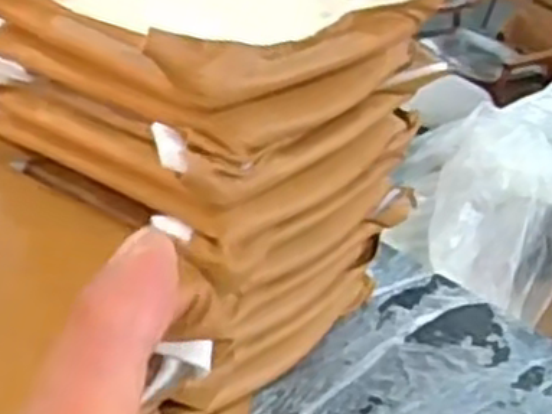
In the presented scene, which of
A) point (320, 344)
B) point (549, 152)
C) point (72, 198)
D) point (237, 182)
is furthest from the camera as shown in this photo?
point (549, 152)

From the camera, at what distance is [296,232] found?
136.9cm

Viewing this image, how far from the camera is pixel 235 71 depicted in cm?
119.0

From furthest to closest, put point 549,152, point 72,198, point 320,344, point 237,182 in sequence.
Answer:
point 549,152, point 320,344, point 72,198, point 237,182

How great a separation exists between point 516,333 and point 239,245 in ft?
2.18

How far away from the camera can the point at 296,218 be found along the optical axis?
1349 millimetres

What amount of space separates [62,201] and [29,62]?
177mm

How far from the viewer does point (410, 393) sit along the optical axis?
1.56 metres

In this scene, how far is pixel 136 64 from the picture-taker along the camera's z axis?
1.21m

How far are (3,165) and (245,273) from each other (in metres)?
0.35

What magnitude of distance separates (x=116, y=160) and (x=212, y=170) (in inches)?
6.50

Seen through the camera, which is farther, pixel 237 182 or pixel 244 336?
pixel 244 336

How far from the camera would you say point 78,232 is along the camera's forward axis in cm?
122.1

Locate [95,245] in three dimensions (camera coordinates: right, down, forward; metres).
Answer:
(-0.209, 0.045, 1.199)

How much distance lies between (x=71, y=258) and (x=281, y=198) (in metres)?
0.28

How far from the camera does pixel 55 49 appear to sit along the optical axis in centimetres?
125.6

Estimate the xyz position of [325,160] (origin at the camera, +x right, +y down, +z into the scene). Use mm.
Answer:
(66, -62, 1349)

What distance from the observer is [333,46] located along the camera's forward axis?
51.21 inches

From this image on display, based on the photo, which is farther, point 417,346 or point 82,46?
point 417,346

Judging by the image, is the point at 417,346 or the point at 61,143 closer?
the point at 61,143

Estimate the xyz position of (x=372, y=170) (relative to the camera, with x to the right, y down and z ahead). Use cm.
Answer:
(14.1, -5.3, 146.9)

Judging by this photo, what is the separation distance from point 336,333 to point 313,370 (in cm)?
10.5

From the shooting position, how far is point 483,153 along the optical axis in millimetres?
2410
